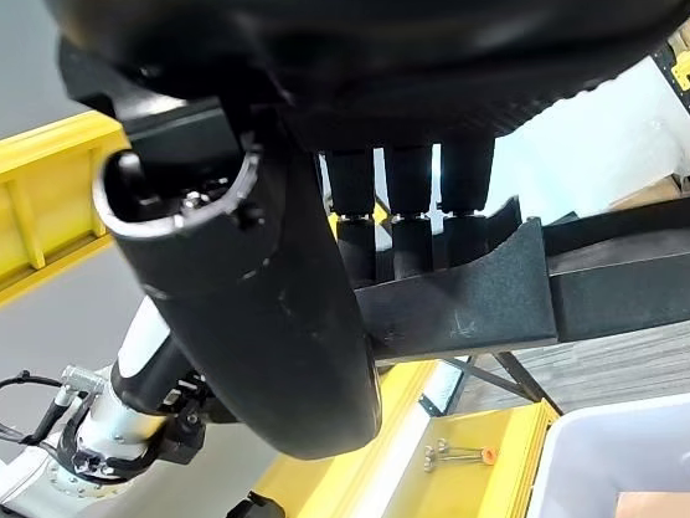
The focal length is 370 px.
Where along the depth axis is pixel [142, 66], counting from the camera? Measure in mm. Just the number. 50
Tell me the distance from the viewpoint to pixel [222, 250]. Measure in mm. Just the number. 54
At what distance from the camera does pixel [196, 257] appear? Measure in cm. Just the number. 5
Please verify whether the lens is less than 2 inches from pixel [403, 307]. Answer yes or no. No
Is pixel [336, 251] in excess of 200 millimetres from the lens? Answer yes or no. No
